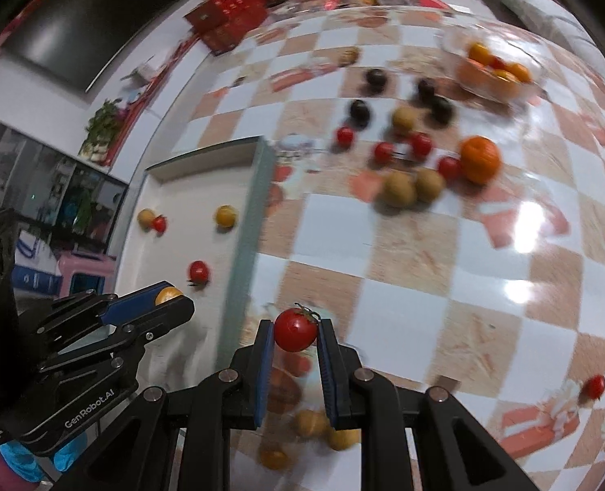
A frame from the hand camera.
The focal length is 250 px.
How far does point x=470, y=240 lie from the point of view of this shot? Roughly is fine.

0.16 meters

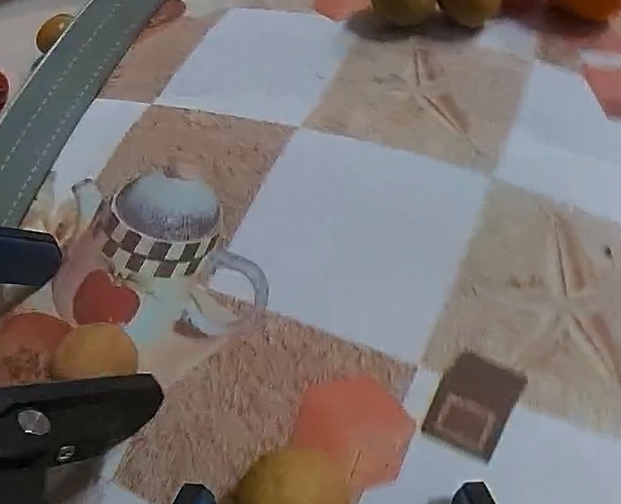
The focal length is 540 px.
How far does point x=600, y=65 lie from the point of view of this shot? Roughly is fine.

0.18 meters

